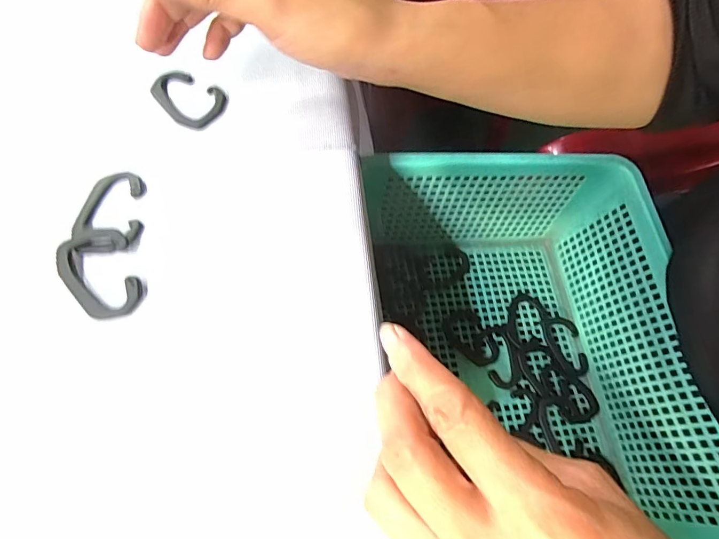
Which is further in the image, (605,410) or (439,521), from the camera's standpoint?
(605,410)

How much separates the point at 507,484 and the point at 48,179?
84.3 cm

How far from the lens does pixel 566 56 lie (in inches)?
9.19

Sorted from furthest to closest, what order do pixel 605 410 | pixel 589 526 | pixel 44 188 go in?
pixel 44 188
pixel 605 410
pixel 589 526

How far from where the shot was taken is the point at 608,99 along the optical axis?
0.851 ft

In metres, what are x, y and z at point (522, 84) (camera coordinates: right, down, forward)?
(0.093, -0.105, 0.241)

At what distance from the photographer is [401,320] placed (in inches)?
14.50

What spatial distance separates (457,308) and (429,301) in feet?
0.084

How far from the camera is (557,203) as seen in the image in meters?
0.375

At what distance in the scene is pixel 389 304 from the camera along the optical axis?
0.371 m

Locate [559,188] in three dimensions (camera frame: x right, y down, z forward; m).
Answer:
(0.169, -0.069, 0.360)

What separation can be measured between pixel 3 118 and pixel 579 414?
0.883 meters

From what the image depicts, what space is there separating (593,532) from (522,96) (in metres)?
0.222

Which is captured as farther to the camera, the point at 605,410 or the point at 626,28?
the point at 605,410

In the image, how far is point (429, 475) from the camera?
0.414ft

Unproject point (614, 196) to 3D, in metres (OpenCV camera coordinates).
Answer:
(0.208, -0.060, 0.348)

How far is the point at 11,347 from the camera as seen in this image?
0.690 meters

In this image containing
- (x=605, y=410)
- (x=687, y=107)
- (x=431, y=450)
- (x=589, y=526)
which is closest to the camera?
(x=589, y=526)

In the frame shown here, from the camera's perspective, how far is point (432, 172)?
0.325m

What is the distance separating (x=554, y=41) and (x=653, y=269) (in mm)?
188

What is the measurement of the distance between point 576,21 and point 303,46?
15.3 centimetres

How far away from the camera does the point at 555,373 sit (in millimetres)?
367

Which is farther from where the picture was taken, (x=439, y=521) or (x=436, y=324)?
(x=436, y=324)
